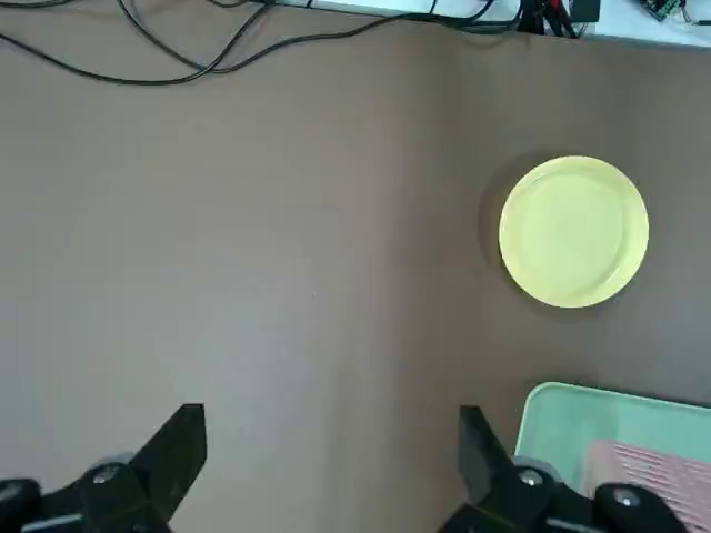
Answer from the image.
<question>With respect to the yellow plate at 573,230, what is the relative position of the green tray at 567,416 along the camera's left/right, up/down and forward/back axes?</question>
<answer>left: 0.2 cm, down: 24.0 cm, forward: 1.3 cm</answer>
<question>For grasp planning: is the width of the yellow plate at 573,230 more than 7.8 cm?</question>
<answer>yes</answer>
